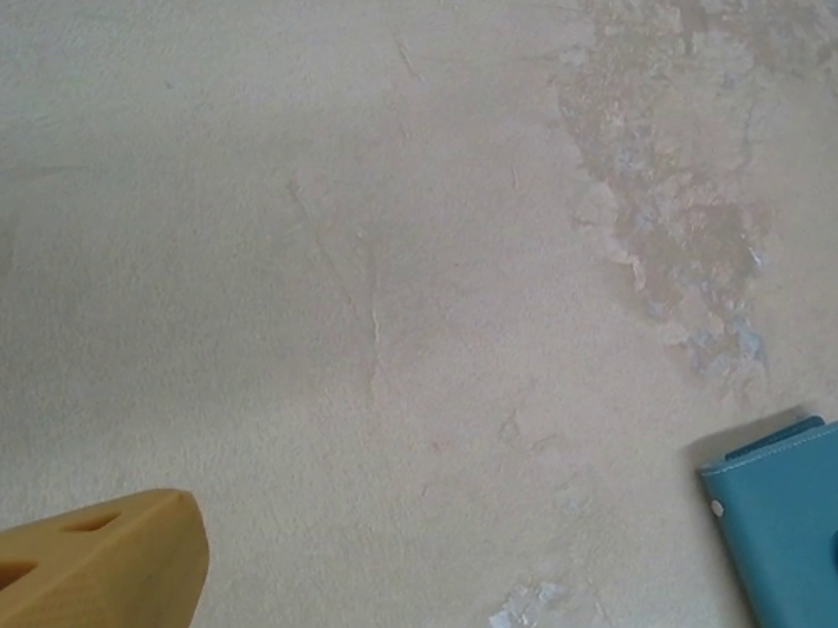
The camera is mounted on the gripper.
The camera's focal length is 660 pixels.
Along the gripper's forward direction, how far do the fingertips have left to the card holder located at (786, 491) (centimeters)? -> Approximately 12.2 cm.
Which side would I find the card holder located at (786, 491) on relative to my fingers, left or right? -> Right.
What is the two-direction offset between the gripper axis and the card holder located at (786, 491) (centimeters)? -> Right: 10.4 cm, down: 11.6 cm.
